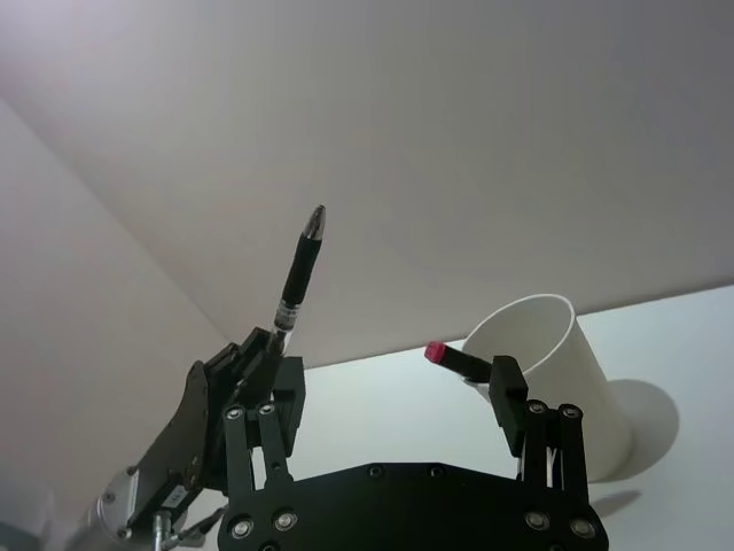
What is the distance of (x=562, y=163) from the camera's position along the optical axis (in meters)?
0.388

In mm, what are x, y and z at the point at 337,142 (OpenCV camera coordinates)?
(-35, -147, 500)

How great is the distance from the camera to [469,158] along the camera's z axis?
43.1cm

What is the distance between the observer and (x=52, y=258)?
0.818 metres

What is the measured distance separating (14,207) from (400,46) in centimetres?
77.7

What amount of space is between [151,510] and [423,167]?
36.8 centimetres

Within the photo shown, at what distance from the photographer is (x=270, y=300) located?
79.7cm

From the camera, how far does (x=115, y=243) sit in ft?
2.941

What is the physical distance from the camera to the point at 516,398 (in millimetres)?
160

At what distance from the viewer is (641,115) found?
336mm

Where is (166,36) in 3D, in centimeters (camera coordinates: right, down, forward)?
(-24.1, -28.5, 53.2)

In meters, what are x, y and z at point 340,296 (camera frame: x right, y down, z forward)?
(-0.044, 0.032, 0.678)

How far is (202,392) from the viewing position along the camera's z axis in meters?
0.258

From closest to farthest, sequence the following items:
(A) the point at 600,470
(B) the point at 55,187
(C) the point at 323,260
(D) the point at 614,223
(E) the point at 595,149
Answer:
(A) the point at 600,470, (E) the point at 595,149, (D) the point at 614,223, (C) the point at 323,260, (B) the point at 55,187

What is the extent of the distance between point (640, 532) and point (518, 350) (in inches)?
5.25

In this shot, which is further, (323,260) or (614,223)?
(323,260)

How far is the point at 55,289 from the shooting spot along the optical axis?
0.810 metres

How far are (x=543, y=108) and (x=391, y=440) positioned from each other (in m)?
0.373

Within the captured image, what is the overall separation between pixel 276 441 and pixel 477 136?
1.142 feet

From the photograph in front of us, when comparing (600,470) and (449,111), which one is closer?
(600,470)

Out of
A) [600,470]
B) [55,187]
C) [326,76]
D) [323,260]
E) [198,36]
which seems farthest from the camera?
[55,187]

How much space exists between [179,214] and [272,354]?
61.2 centimetres

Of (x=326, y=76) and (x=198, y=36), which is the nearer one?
(x=326, y=76)
